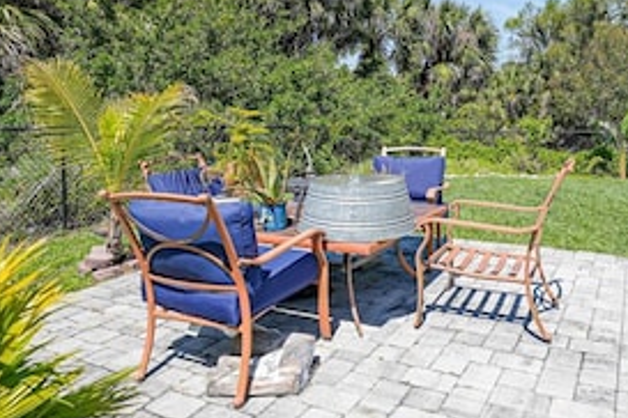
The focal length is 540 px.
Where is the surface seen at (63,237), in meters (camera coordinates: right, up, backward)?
(-2.77, -0.24, -6.63)

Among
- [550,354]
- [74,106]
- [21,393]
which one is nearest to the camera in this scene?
[21,393]

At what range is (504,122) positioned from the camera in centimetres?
1740

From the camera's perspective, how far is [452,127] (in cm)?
1500

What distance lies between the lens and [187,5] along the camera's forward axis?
1003 cm

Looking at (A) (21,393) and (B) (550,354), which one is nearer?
(A) (21,393)

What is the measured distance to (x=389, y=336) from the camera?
12.6ft

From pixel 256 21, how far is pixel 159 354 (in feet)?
28.2

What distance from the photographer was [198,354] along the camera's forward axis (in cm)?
369

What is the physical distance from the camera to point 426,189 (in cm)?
525

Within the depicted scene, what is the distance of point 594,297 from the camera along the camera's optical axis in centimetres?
443

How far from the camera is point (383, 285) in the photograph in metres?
4.85

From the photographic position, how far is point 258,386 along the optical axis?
10.4 ft

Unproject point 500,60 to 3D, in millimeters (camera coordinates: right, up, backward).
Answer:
(7453, 5906, -20122)

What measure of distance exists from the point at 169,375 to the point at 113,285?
183cm

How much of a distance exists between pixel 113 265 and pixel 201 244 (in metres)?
2.85

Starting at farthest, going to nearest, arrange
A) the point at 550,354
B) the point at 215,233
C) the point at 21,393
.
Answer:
the point at 550,354 → the point at 215,233 → the point at 21,393

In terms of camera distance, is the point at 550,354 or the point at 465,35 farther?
the point at 465,35

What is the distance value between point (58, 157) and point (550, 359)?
4676mm

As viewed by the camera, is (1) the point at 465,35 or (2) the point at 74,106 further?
(1) the point at 465,35

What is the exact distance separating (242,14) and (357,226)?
7915 millimetres

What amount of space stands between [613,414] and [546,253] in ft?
10.1

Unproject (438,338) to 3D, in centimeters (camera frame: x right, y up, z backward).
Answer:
(87, -84, -379)
